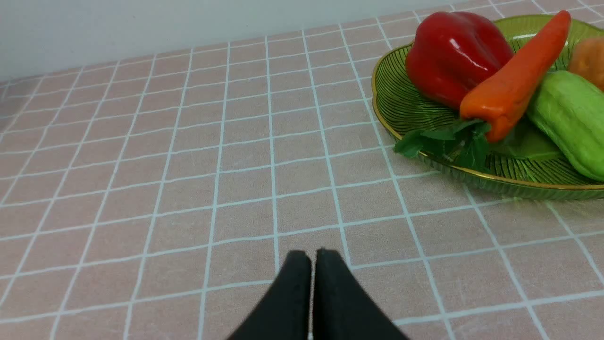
- the point at (205, 222) camera range: 12.3 inches
- the plate at (401, 102) camera range: 14.8 inches
- the point at (4, 322) camera range: 10.5 inches
- the point at (534, 202) camera range: 11.7 inches
- the point at (351, 133) camera range: 14.7 inches
